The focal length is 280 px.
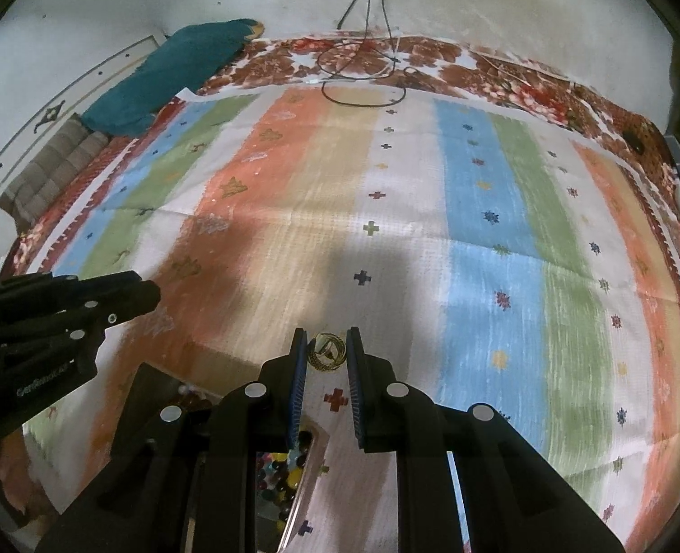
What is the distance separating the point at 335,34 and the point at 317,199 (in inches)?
29.53

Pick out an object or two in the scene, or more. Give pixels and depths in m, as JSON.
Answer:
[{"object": "gold ornament", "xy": [328, 354], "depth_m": 0.121}]

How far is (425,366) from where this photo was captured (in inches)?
8.33

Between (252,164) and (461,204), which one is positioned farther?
(252,164)

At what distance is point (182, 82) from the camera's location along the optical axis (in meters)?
0.54

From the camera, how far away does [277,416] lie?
71 mm

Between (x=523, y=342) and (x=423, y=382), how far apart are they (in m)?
0.11

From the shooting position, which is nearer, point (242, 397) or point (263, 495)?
point (242, 397)

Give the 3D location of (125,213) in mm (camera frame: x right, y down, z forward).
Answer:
(-343, -100, 340)

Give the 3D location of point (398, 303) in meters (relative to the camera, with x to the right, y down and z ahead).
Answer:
(0.052, 0.024, 0.244)

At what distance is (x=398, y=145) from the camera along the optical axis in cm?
37.1

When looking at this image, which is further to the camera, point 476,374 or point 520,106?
point 520,106

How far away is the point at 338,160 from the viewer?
14.02 inches

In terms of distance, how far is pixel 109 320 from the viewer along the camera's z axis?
9.3 centimetres

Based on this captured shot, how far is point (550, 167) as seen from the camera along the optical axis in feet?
1.16

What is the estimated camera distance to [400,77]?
0.53 m

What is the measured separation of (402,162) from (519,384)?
300 millimetres

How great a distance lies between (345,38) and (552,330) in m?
0.91
